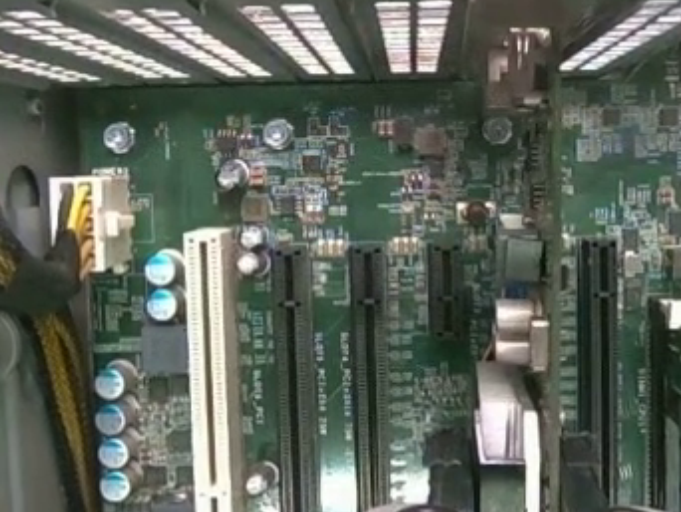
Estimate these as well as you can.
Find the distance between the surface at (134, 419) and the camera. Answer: 8.7 in.
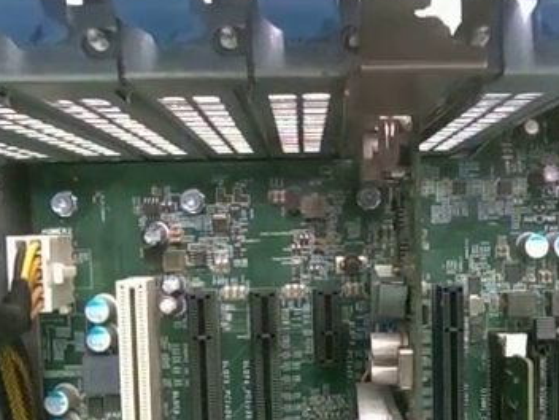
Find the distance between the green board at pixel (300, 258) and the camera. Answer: 8.3 in.
